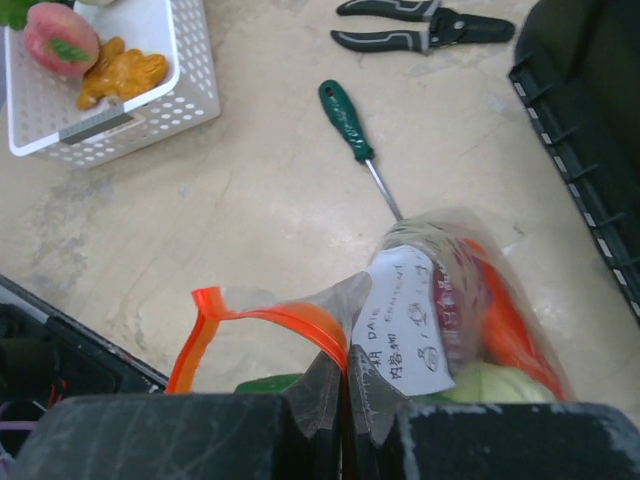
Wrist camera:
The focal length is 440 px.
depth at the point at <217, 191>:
466 mm
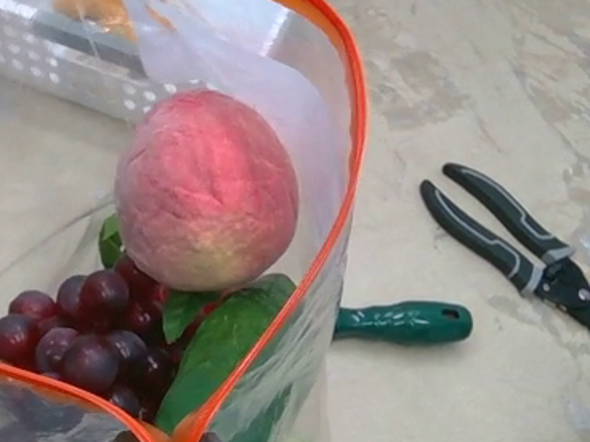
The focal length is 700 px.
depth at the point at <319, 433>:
395 mm
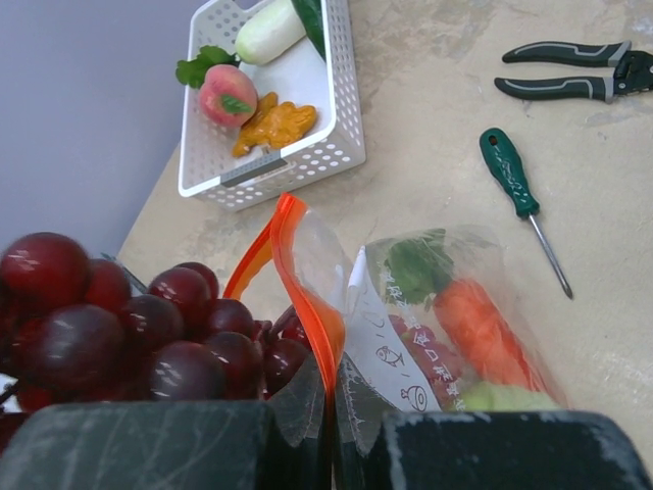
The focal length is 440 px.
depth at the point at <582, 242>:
346 mm
